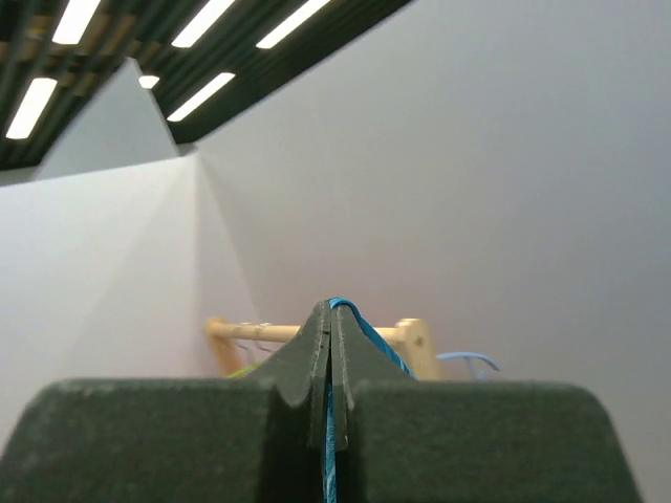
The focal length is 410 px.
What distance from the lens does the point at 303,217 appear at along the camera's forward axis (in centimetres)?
86.1

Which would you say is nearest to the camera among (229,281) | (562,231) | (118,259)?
(562,231)

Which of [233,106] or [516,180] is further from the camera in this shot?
[233,106]

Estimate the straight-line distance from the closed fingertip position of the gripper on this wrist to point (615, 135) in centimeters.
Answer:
50.6

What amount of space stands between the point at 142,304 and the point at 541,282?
0.74 meters

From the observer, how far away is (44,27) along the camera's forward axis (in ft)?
10.00

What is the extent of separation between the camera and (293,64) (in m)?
3.69

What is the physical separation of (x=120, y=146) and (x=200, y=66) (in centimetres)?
316.8

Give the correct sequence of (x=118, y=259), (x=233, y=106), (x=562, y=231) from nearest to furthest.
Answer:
(x=562, y=231) < (x=118, y=259) < (x=233, y=106)

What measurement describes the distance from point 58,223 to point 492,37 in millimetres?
788

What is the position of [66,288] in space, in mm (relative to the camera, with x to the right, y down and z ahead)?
(-492, 60, 745)

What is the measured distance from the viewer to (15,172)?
4.54 metres

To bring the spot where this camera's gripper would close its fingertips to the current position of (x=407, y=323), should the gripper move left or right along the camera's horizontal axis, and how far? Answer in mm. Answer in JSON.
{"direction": "right", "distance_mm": 83}

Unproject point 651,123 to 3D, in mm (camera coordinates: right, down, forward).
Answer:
(360, -152, 465)

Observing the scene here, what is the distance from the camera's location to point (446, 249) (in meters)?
0.68

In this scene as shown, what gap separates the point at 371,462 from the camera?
3.1 centimetres

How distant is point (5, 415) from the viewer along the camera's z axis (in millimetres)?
651

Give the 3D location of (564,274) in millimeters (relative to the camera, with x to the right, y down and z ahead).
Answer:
(318, 25, 569)

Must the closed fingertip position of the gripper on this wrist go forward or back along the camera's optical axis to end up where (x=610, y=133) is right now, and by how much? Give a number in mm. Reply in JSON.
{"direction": "forward", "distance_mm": 342}

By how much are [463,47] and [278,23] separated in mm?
3310

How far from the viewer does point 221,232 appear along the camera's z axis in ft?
3.34

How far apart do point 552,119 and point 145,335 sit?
2.650 ft

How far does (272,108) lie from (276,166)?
4.53 inches

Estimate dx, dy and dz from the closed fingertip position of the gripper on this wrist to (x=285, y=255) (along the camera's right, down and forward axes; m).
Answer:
(-0.112, -0.021, 0.780)

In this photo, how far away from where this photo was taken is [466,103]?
59.0 cm

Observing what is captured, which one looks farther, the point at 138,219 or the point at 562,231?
the point at 138,219

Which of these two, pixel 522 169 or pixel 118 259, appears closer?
pixel 522 169
